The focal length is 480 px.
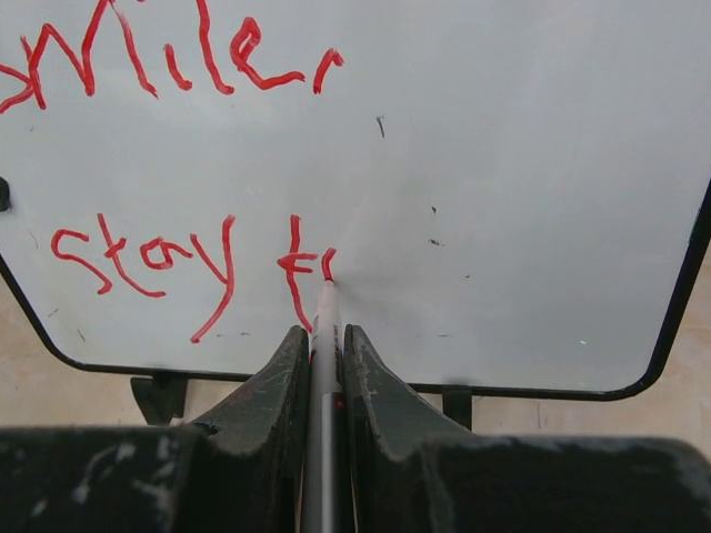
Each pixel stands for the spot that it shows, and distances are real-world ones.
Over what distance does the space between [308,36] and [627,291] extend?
0.15 meters

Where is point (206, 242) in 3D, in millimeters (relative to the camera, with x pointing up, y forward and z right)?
(10, 201, -63)

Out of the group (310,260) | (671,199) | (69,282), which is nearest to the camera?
(671,199)

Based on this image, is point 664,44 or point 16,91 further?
point 16,91

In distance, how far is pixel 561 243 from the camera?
17.6cm

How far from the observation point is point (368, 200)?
0.584ft

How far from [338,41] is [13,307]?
0.943 ft

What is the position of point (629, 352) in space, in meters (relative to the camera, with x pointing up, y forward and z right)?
(-0.036, 0.199, 0.113)

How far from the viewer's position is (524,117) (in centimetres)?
15.3

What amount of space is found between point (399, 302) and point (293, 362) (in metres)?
0.10

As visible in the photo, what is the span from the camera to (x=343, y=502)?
8.4 centimetres

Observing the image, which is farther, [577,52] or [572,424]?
[572,424]

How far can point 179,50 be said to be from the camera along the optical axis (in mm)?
158

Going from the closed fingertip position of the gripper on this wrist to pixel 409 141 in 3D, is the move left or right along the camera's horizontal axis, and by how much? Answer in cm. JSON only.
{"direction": "right", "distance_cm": 2.6}

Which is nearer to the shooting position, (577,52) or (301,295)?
(577,52)

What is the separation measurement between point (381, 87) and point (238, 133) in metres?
0.05

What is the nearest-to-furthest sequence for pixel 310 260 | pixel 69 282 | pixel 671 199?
1. pixel 671 199
2. pixel 310 260
3. pixel 69 282

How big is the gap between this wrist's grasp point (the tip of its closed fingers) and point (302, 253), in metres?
0.06

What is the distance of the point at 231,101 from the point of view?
0.17 meters

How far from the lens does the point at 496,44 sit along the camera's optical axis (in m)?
0.14

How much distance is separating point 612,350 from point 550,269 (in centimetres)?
5.0

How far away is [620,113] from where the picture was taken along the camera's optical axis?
14.9 cm

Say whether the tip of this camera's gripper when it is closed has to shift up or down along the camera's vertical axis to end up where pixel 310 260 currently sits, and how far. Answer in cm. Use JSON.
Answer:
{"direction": "up", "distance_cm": 2.4}

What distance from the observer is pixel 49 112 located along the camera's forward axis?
0.584 ft

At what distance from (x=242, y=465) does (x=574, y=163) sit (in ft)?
0.50

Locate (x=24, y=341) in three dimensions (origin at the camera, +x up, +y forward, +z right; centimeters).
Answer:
(-4.8, 29.7, -21.0)

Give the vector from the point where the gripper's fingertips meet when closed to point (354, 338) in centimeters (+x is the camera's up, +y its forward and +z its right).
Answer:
(0.3, -2.3, 0.7)
